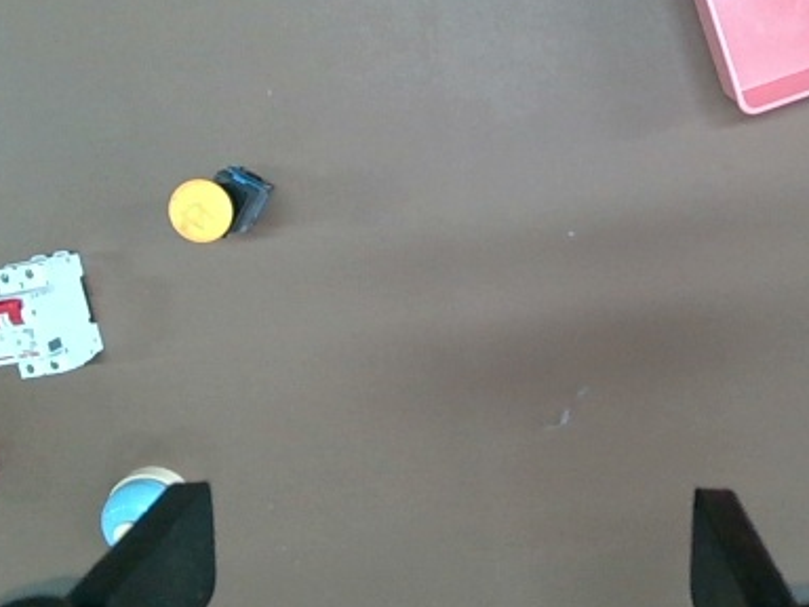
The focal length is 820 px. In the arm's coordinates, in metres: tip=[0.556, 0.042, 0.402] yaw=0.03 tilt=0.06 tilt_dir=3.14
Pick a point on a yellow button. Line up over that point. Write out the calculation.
Yellow button: pixel (199, 207)
Going straight down, the gripper lands at: (527, 231)
Gap right in the image ≈ -0.196 m
Gap up in the image ≈ 0.026 m
Image right, in the arm's axes = (cos(yaw), sin(yaw)) = (cos(0.03), sin(0.03)) = (1.000, 0.030)
Image up, in the arm's axes = (-sin(yaw), cos(yaw)) = (-0.030, 1.000)
Move = gap right · image right + gap up · image up = -0.196 · (1.000, 0.030) + 0.026 · (-0.030, 1.000) = (-0.197, 0.020) m
New position = tip + move = (0.556, 0.042) + (-0.197, 0.020) = (0.359, 0.062) m
Distance to move = √((-0.197)² + 0.020²) = 0.198 m
Already lined up (within 0.02 m)? 0.198 ≥ 0.02, so no
